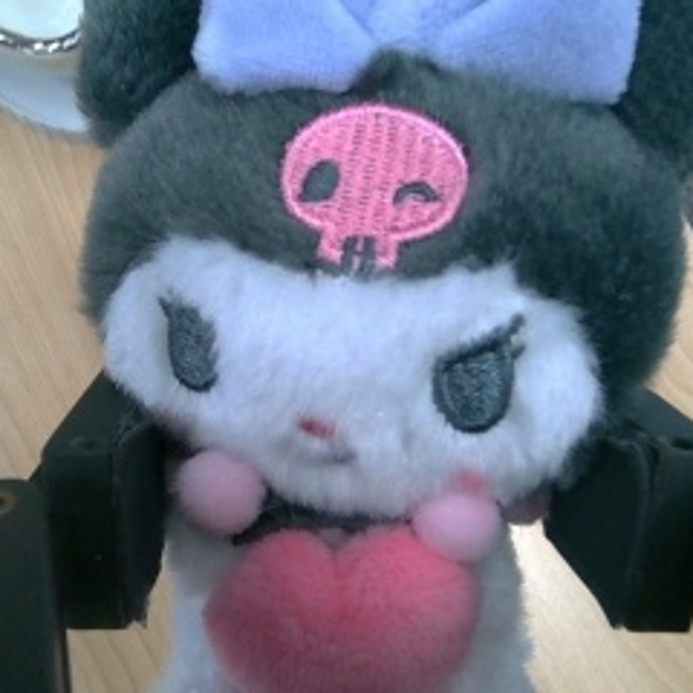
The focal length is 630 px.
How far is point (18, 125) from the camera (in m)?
0.327
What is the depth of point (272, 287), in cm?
6.8
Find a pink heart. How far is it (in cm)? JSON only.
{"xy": [345, 619], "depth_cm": 7.0}
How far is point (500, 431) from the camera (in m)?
0.071
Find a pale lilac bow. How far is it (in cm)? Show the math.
Location: (272, 44)
Edges: (194, 51), (633, 51)
Apparent size = 633 - 194 = 439 px
Real size ≈ 4.4 cm
Distance = focal length * real size / apparent size = 630 * 4.4 / 439 = 6.3 cm
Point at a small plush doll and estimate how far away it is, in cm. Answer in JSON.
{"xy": [385, 267], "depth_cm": 6.6}
